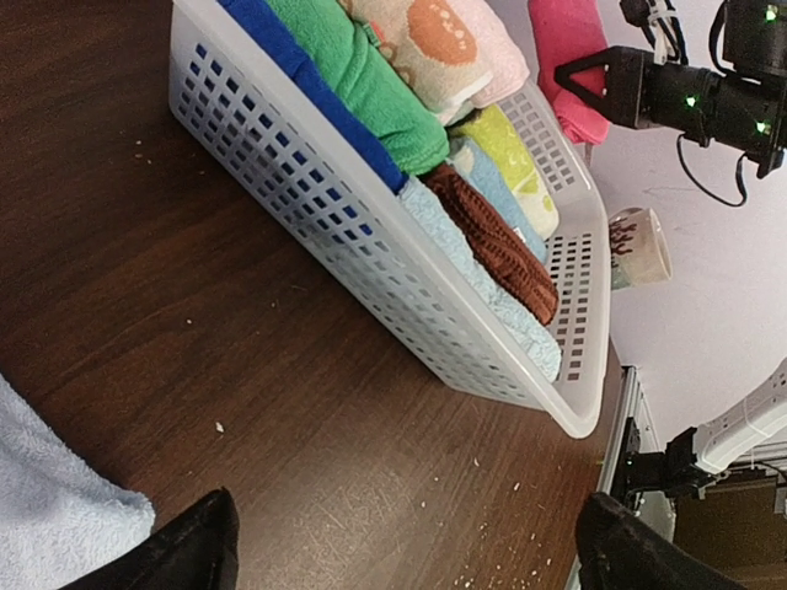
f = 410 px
(1) To centre the pink towel at (567, 25) in the shot, which way should the camera pan, right or left?
Options: left | right
Solution: right
(2) Which side should I shove the cup from, right or left, so it slides out of the frame across the closer side edge?
Options: right | left
Solution: left
